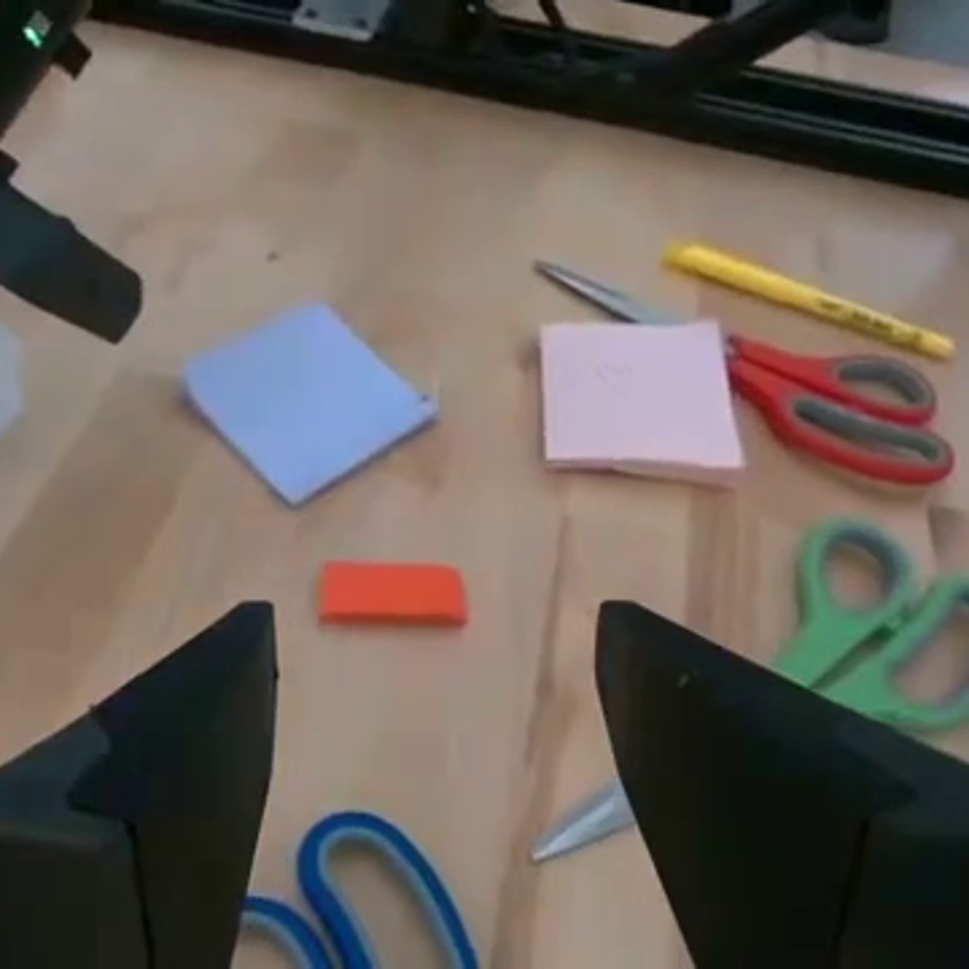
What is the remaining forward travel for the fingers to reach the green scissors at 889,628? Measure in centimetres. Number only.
16.8
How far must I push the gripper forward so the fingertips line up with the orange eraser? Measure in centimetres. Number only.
16.9
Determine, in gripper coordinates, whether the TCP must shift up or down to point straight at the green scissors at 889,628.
down
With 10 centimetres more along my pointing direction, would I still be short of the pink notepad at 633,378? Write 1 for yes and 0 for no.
1
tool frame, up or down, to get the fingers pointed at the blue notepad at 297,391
down
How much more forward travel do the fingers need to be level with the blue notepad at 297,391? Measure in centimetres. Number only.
24.8
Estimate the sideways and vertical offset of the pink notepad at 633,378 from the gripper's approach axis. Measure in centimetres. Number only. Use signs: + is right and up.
10.1, -2.3
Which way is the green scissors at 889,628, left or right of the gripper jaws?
right
